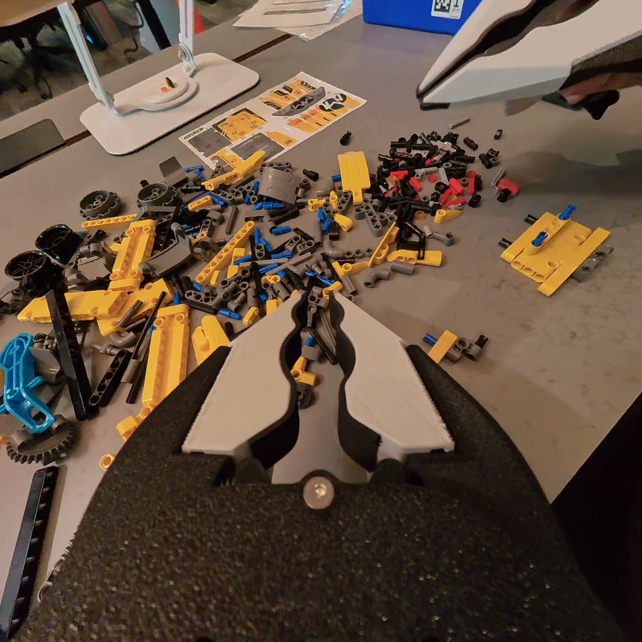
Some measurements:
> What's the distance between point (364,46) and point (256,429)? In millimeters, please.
526 millimeters.
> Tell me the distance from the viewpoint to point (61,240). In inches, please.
9.3 inches.
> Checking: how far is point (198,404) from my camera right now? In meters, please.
0.074 meters.
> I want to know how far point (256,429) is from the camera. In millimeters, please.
68 millimeters.
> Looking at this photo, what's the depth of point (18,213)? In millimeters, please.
297 millimeters.
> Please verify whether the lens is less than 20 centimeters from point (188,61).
Nope.
